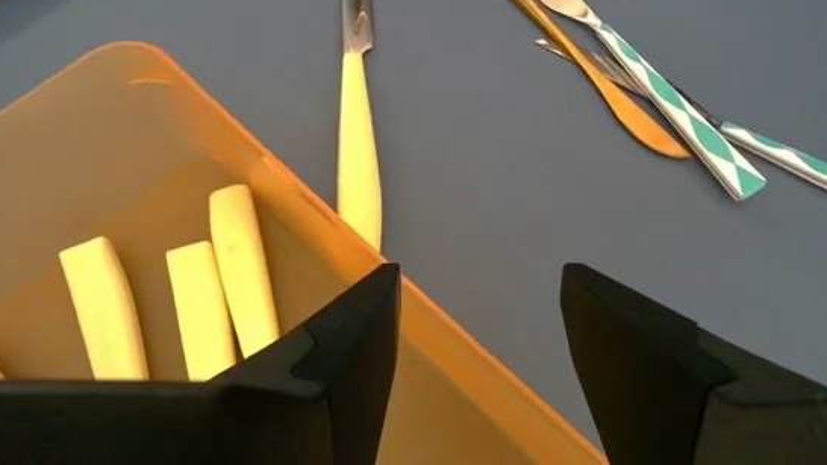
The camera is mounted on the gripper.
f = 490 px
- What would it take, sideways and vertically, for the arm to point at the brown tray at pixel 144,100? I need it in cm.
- 13.9 centimetres to the left and 2.2 centimetres up
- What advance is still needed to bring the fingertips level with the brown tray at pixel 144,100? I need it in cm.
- 12.0 centimetres
